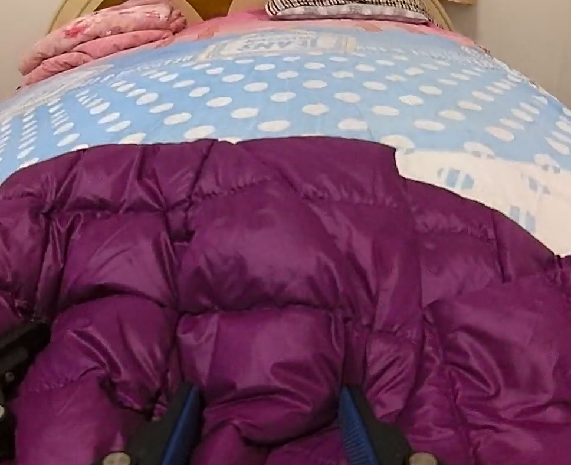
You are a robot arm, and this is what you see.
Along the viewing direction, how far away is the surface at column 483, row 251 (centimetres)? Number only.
15.7

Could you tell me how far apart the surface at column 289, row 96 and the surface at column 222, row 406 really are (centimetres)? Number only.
34.7

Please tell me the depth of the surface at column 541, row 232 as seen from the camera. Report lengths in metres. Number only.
0.192

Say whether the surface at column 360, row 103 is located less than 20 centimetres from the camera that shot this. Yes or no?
no

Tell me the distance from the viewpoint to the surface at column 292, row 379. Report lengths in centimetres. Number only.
10.0

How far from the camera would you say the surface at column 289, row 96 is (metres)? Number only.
0.381

